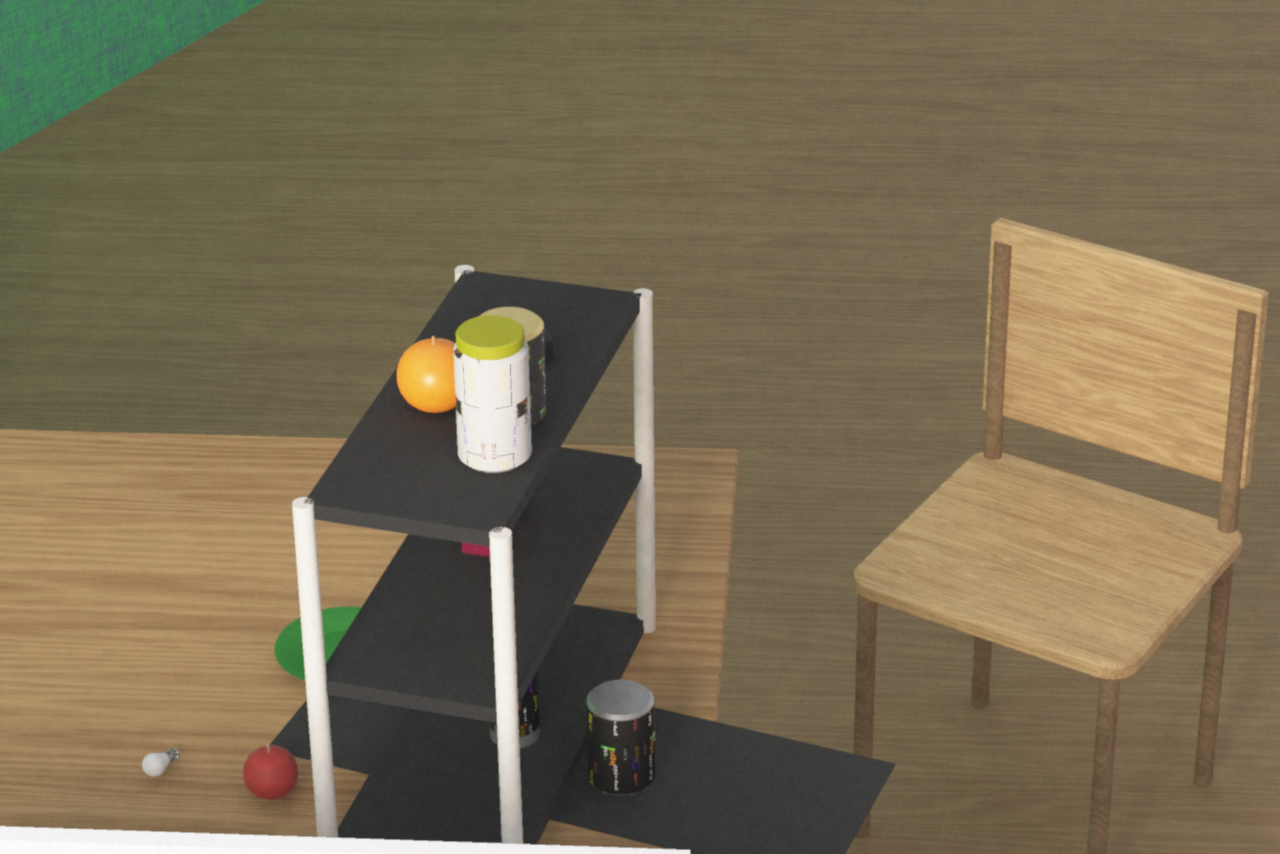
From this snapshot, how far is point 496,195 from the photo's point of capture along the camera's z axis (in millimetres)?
6801

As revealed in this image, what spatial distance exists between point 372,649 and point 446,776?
0.774 ft

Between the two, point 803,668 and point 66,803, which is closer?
point 66,803

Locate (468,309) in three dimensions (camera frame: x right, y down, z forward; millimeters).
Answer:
(-189, -130, 3744)

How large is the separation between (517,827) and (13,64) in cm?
377.4

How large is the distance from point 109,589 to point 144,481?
9.56 inches

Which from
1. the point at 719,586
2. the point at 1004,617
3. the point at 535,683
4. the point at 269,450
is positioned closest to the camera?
the point at 535,683

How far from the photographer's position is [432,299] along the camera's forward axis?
644.0 centimetres

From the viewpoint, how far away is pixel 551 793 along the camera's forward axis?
3.708 metres

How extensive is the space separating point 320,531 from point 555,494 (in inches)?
18.85

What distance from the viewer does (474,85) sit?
7233mm

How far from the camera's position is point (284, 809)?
3.718 meters

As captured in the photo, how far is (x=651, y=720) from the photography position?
3.700m

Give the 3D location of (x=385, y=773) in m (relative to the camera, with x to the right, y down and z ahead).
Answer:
(-0.281, 0.382, 3.742)

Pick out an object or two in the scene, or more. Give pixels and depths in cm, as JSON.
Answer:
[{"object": "bulb", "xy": [158, 762], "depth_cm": 375.7}]

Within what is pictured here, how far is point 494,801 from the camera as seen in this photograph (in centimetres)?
369.7

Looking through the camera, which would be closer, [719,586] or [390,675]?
[390,675]

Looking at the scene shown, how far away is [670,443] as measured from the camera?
598.8cm
